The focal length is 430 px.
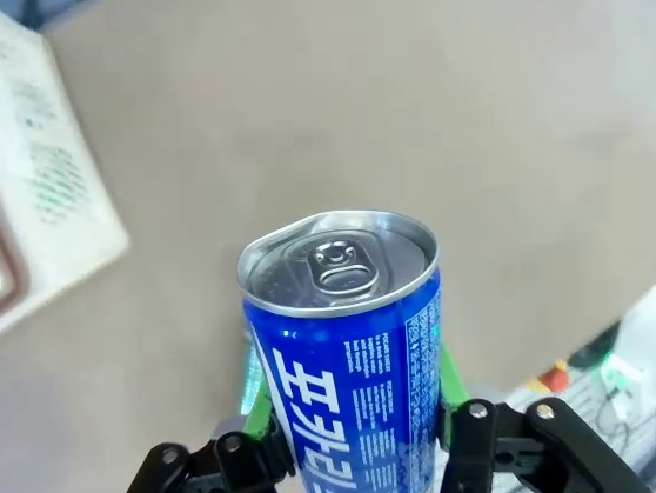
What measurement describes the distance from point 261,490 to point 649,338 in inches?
29.52

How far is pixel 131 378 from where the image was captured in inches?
15.71

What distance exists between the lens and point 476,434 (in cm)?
9.2

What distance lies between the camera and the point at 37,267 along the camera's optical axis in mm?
199

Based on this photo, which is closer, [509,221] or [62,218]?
[62,218]

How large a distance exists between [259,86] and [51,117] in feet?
0.648

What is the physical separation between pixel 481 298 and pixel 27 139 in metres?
0.456

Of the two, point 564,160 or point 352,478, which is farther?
point 564,160

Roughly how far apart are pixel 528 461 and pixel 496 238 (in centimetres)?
38.1

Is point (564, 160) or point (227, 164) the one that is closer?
point (227, 164)

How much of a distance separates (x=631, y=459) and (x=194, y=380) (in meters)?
0.937

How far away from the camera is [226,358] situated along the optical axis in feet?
1.352

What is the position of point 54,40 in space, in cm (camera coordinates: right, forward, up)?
(-28.3, 34.2, 21.8)

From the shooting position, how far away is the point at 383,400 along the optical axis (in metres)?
0.097

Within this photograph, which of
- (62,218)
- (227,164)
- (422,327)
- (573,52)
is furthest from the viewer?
(573,52)

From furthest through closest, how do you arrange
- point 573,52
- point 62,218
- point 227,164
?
1. point 573,52
2. point 227,164
3. point 62,218

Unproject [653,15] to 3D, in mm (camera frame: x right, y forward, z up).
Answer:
(492, 441, 361)

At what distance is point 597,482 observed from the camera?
6.9cm

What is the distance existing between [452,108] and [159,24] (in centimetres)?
30.9

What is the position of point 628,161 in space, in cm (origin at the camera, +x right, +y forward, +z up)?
(39.8, 46.1, 11.8)

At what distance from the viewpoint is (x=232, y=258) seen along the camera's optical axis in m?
0.401

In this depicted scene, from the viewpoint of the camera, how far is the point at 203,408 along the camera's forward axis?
1.359 ft

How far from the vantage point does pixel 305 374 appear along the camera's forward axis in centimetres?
9.6
